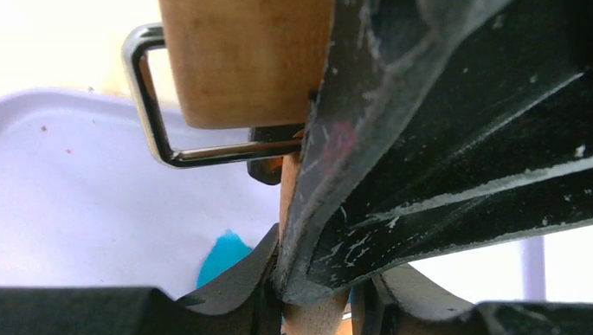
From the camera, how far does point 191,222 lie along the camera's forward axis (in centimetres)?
19.0

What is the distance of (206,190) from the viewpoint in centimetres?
19.4

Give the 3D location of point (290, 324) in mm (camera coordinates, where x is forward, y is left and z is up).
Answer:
(108, 2, -46)

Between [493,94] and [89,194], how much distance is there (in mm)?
185

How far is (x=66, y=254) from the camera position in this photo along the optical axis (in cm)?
17.6

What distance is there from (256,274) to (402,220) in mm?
40

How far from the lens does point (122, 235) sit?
182 mm

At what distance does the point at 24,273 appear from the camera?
17.1 cm

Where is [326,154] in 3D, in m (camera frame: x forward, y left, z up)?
(0.053, -0.004, 0.002)

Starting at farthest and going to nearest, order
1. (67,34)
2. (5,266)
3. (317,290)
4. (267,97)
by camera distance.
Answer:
(67,34)
(5,266)
(317,290)
(267,97)

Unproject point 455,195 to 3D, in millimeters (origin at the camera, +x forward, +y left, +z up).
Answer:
(58, -26, -4)

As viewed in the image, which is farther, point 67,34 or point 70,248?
point 67,34

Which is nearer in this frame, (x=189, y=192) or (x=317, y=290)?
(x=317, y=290)

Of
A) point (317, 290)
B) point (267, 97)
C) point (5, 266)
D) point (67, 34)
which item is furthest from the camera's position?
point (67, 34)

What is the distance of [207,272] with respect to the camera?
0.185 metres

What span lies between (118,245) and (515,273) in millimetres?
227

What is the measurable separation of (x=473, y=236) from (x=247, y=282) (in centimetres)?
5.0

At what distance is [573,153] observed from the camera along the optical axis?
0.170 feet

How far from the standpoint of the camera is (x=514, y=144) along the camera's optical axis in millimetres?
54

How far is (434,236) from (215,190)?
0.465 feet

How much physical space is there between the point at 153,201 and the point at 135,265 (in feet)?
0.102

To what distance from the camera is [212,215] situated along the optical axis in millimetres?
192

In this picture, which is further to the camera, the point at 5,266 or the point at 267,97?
the point at 5,266
